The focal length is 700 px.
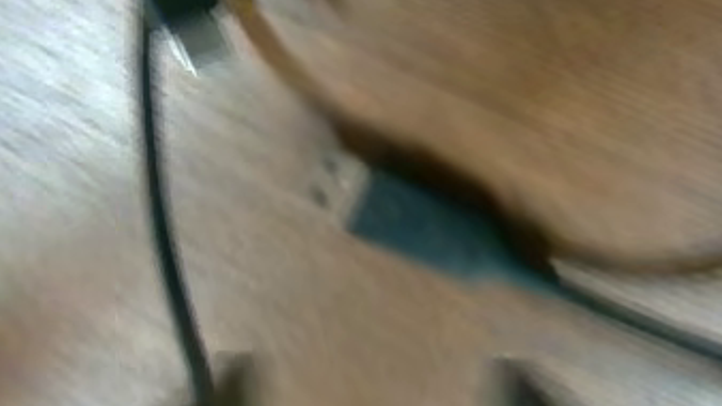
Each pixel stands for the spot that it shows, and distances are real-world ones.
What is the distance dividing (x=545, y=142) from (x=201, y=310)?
0.098m

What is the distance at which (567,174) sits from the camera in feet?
0.381

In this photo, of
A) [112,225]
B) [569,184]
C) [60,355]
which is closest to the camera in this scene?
[569,184]

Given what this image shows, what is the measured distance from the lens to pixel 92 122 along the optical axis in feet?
0.522

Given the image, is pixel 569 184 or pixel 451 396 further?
pixel 451 396

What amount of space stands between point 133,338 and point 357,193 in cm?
9.3

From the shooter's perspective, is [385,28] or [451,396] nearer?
[385,28]

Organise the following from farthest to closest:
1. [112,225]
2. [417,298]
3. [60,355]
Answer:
[60,355]
[112,225]
[417,298]

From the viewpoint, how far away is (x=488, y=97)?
11.6 centimetres

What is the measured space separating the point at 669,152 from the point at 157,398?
152 mm

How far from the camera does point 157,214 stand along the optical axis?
0.539 ft

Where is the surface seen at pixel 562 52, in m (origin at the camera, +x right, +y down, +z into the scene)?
(0.032, -0.024, 0.107)

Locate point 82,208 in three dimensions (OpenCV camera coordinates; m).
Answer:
(-0.069, 0.001, 0.174)

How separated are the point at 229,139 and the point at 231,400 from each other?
0.237ft

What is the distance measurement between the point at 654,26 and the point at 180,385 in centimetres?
14.9

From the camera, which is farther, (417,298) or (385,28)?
(417,298)

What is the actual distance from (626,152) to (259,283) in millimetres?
86

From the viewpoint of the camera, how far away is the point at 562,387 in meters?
0.138

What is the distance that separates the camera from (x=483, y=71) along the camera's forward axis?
4.48 inches

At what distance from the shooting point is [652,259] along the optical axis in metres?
0.117

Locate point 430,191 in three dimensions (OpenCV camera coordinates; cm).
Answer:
(1.3, -0.2, 12.7)

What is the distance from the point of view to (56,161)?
0.559 feet

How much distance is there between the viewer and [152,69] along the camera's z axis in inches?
5.66
